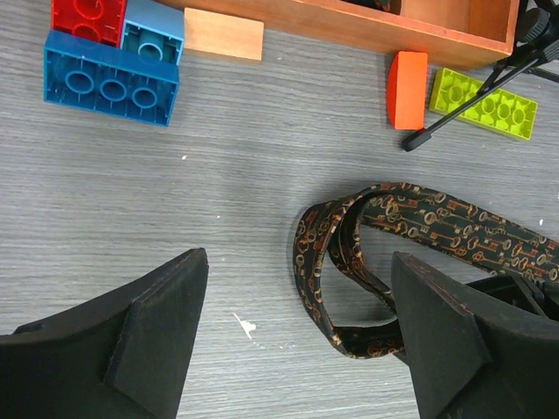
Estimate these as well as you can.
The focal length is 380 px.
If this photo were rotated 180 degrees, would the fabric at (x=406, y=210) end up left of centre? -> Yes.
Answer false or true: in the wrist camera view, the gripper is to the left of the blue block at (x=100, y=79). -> False.
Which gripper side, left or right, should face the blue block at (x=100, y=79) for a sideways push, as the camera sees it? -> Left.
